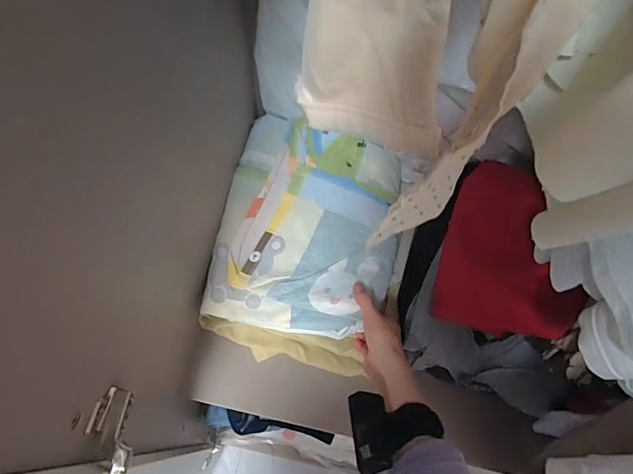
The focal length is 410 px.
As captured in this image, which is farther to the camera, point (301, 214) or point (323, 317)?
point (301, 214)

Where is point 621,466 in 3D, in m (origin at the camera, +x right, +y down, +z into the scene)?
(0.241, 0.181, 0.322)

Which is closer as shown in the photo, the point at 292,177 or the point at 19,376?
the point at 19,376

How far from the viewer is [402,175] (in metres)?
0.72

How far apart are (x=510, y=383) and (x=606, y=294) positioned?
30.7cm

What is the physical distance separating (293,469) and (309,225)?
2.554 ft

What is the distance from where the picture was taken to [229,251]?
59.9 centimetres

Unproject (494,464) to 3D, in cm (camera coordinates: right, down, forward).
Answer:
(25.1, 31.9, 57.2)

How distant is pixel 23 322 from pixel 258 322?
0.28 metres

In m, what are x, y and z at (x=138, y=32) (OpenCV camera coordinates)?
(-0.192, -0.220, 0.439)

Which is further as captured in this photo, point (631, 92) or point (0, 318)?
point (0, 318)

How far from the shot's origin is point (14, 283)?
435mm

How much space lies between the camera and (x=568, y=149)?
0.18 metres

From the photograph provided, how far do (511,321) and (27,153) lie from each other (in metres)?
0.56

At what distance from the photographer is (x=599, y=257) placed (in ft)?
1.05

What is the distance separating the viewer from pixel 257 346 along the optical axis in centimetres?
62.4

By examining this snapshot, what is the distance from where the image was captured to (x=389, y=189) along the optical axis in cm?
69.4

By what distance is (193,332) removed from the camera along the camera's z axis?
0.62 metres

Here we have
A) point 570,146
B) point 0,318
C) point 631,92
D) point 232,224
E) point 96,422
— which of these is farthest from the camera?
point 232,224

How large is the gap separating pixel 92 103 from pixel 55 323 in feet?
0.85

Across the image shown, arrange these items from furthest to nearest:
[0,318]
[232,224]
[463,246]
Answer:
[232,224], [463,246], [0,318]

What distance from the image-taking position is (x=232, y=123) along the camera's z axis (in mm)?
586

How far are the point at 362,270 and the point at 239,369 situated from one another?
0.26 meters
